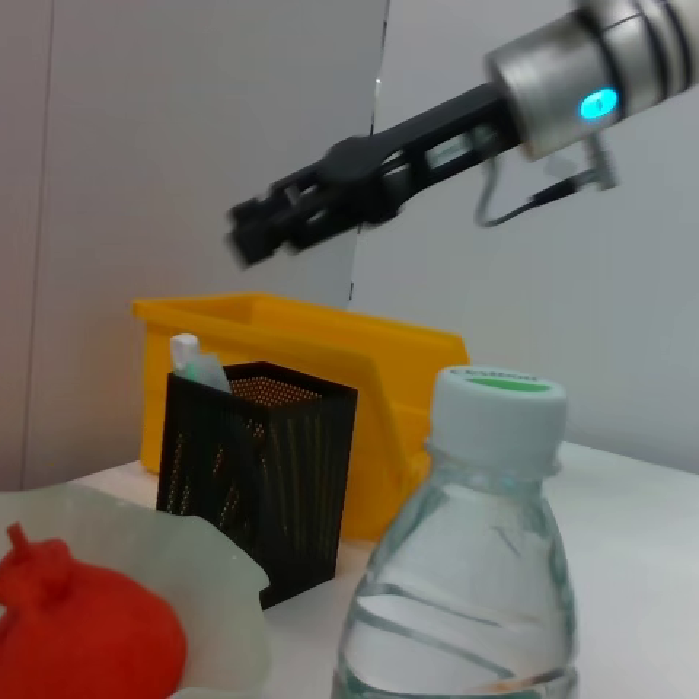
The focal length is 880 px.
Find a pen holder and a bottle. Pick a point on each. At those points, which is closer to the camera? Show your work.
Pen holder: at (254, 457), depth ≈ 42.6 cm
Bottle: at (463, 607), depth ≈ 19.5 cm
Depths: 19.5 < 42.6
Closer to the camera: bottle
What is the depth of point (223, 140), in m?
0.708
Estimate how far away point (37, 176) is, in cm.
56.1
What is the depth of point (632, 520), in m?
0.664
